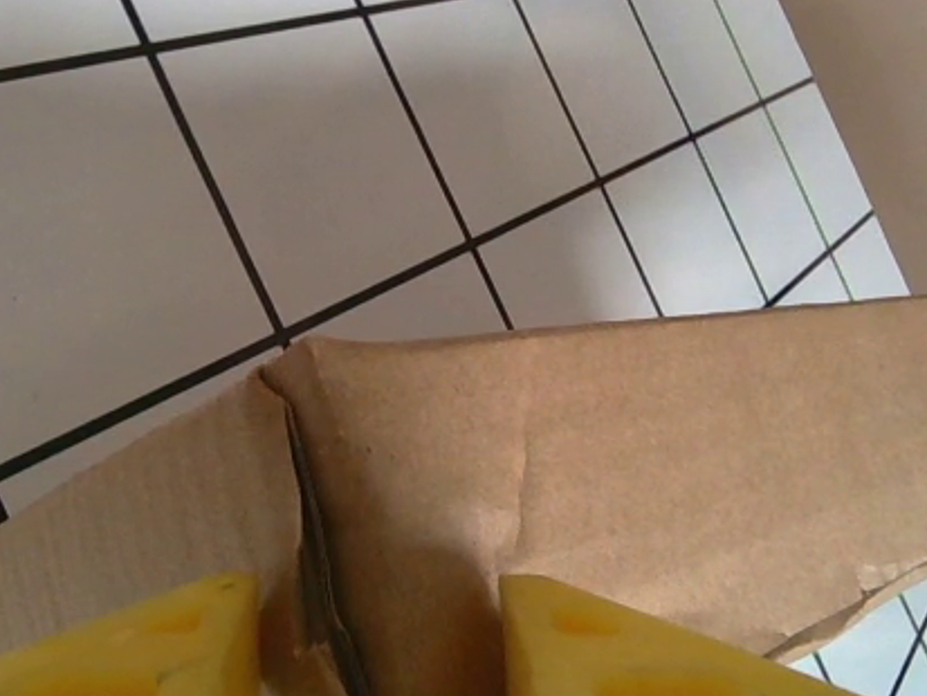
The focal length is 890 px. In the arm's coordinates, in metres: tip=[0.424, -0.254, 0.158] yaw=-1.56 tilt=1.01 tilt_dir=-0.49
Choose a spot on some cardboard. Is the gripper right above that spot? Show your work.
Cardboard: at (750, 474)
Spot straight below the gripper: (372, 622)
Gap right in the image ~ 0.063 m
Gap up in the image ~ 0.021 m
Image right, in the arm's axes = (cos(yaw), sin(yaw)) = (cos(-1.56), sin(-1.56)) = (0.011, -1.000)
Image up, in the arm's axes = (-sin(yaw), cos(yaw)) = (1.000, 0.011)
Move = gap right * image right + gap up * image up = 0.063 * (0.011, -1.000) + 0.021 * (1.000, 0.011) = (0.022, -0.063) m
Goal = tip + move = (0.424, -0.254) + (0.022, -0.063) = (0.446, -0.317) m
Distance to move = sqrt(0.022**2 + (-0.063)**2) = 0.067 m
Lined up (within 0.02 m)? 0.067 >= 0.02, so no
